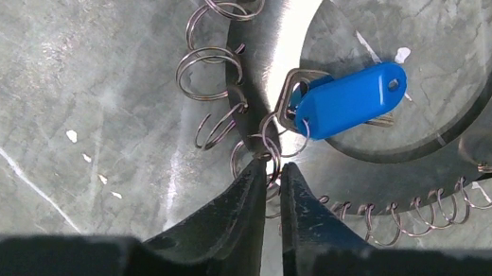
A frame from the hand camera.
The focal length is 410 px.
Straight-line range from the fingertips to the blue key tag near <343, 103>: 3.4cm.
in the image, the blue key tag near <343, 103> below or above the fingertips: Above.
